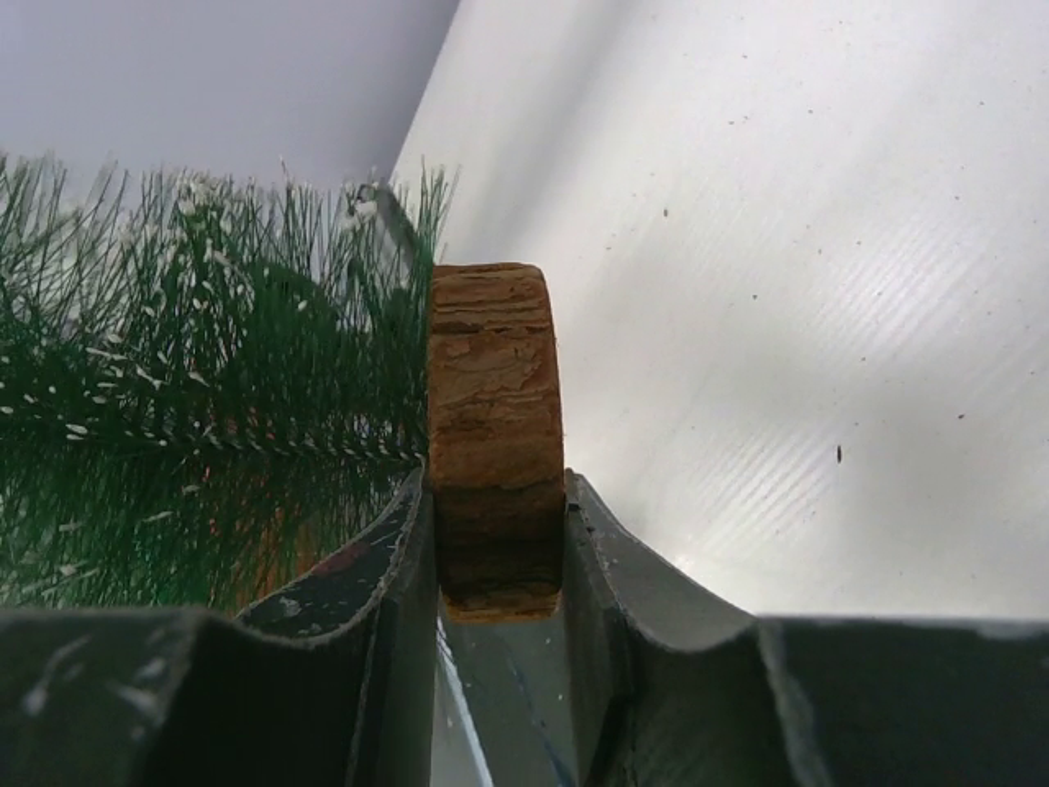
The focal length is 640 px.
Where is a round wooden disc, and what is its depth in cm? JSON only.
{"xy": [497, 441], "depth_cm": 12.4}
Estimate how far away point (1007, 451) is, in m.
0.184
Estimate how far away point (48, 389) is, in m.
0.156
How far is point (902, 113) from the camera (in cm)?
22.5
